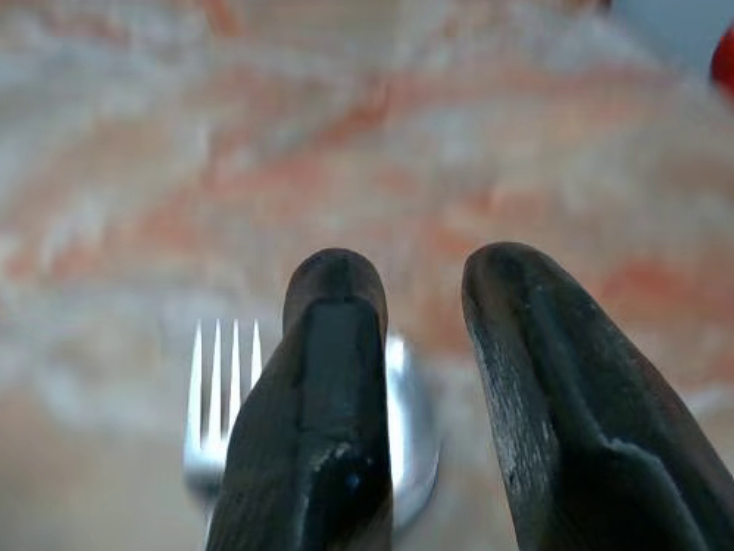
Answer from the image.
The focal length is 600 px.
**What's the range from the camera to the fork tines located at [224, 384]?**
The depth is 0.178 meters.

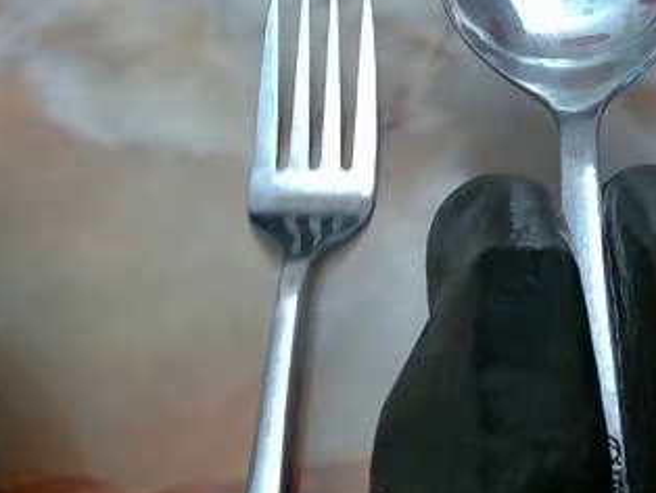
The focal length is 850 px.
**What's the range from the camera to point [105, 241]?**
The depth is 0.146 meters.

